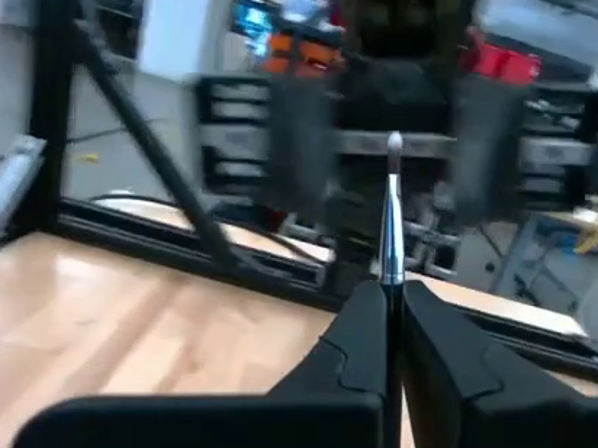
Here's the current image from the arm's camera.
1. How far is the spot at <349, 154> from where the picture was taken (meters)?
0.209 m
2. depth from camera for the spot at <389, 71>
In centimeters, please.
20.4 cm
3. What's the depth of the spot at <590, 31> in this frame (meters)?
3.669 m
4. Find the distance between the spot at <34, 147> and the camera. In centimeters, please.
51.3 cm
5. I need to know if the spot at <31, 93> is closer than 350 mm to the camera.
no
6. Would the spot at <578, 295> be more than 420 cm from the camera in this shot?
no
